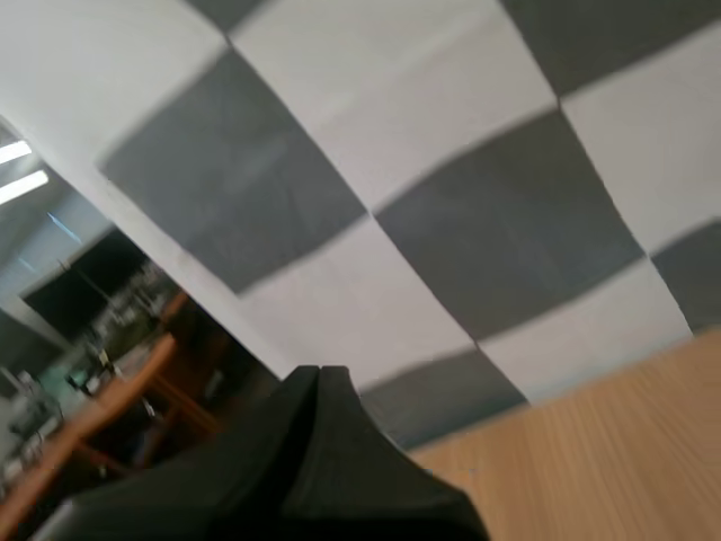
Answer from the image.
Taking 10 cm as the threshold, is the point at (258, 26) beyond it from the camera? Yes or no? yes
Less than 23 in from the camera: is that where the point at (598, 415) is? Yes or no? yes
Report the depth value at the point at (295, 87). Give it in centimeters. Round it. 30 cm
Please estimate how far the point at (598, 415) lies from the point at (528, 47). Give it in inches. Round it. 12 in
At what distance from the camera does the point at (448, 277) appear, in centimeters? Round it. 37 cm
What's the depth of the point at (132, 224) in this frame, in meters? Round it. 0.37 m
